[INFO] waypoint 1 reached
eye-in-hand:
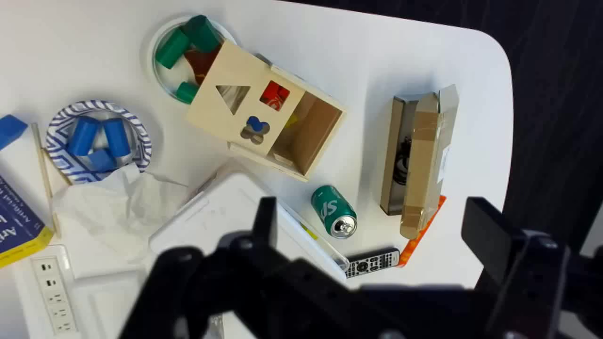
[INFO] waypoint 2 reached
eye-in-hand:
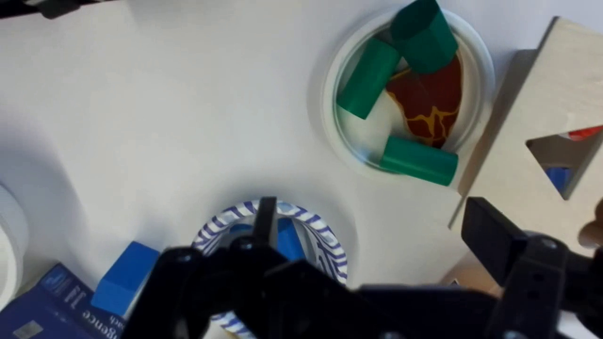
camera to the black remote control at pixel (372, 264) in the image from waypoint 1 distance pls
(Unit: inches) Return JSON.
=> {"result_in": 33.8}
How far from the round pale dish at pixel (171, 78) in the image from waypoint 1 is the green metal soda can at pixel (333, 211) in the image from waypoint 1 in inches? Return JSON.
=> {"result_in": 14.6}
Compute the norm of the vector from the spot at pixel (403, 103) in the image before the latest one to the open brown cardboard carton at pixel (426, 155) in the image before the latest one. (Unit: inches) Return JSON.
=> {"result_in": 4.5}
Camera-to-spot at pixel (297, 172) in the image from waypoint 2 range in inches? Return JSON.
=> {"result_in": 12.9}
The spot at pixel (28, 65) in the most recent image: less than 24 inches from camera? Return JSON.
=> {"result": true}
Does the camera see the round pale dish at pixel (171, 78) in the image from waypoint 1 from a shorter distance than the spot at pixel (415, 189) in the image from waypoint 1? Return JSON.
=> {"result": true}
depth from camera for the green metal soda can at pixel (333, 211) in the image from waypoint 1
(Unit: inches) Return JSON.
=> {"result_in": 25.9}
